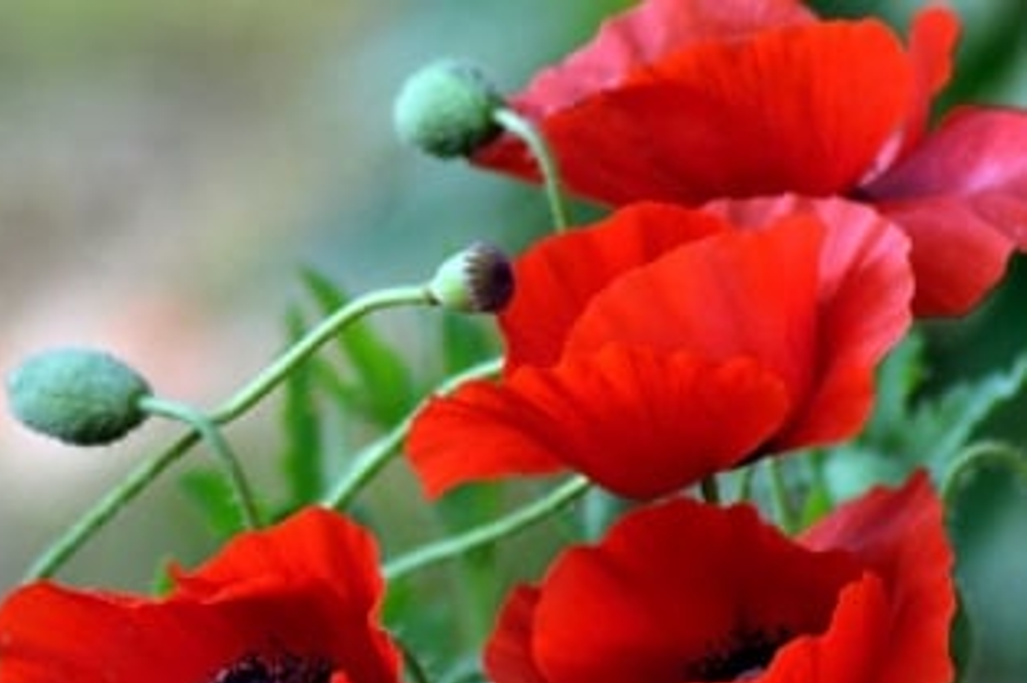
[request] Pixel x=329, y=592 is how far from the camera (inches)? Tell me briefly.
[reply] Approximately 30.6 inches.
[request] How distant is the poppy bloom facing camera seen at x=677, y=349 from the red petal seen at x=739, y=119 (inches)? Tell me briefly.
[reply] roughly 2.7 inches
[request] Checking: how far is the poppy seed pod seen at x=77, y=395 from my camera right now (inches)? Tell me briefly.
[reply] Roughly 32.8 inches from the viewpoint.
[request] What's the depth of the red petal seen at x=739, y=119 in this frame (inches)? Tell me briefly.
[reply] 33.3 inches from the camera.
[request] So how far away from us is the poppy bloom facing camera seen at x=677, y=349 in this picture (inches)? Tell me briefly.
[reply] Looks like 31.2 inches.
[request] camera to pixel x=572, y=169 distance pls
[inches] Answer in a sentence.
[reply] The camera is 34.0 inches from pixel x=572, y=169.
